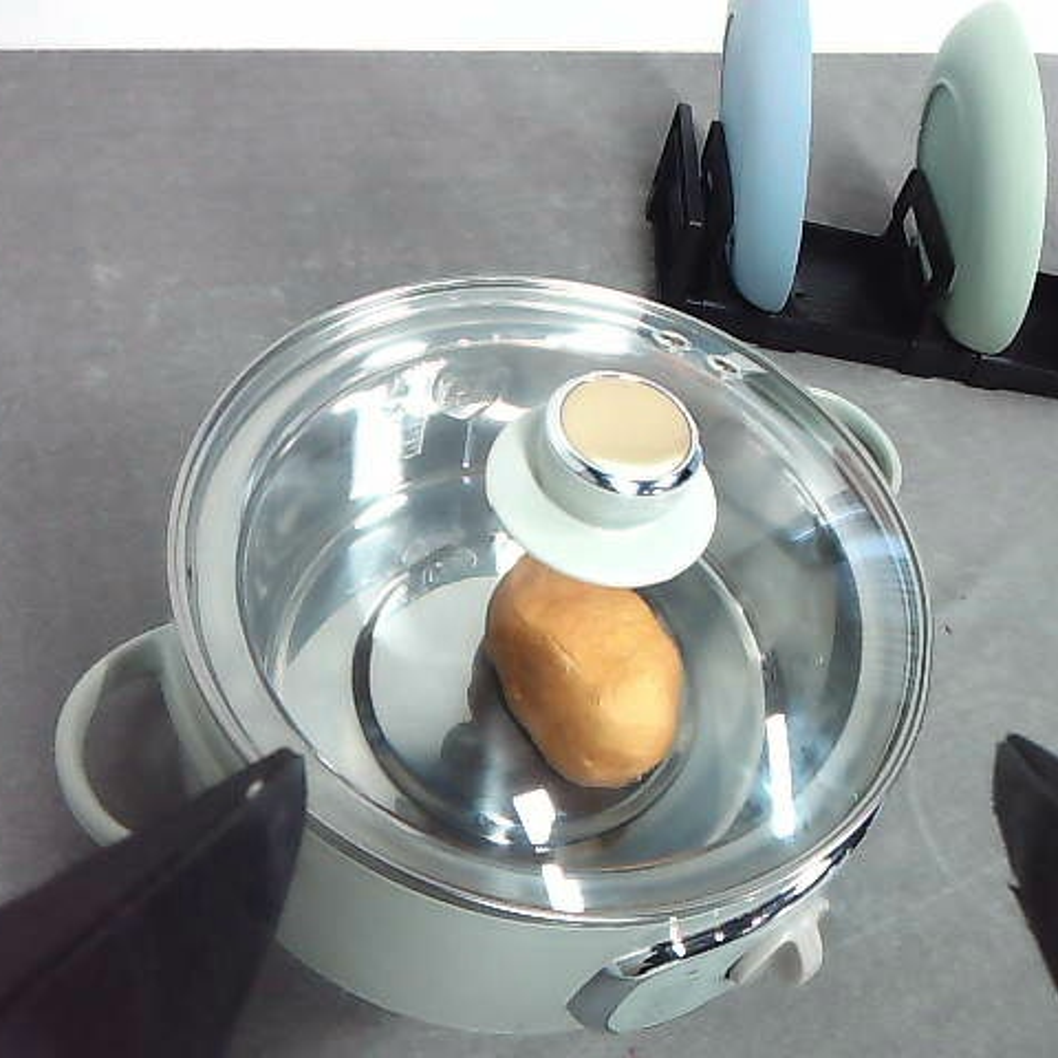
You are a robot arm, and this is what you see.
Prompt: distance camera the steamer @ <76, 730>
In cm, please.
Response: Approximately 26.6 cm.

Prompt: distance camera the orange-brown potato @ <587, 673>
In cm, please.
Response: Approximately 34.7 cm.

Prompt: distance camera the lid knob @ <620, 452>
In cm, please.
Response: Approximately 27.8 cm.

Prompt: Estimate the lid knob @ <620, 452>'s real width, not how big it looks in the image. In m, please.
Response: It's about 0.061 m across.

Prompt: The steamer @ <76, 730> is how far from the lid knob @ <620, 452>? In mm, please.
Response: 162 mm

